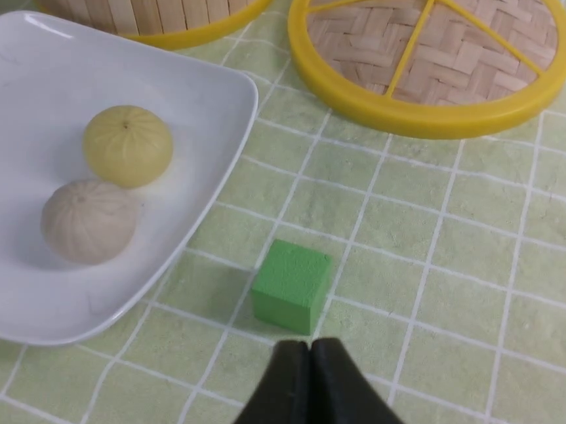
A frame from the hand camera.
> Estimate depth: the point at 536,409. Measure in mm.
305mm
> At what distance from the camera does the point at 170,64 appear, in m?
0.448m
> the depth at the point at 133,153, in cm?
36.8cm
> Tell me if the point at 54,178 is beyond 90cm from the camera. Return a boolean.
false
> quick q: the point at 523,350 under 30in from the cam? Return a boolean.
true
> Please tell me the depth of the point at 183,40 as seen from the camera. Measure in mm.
483mm
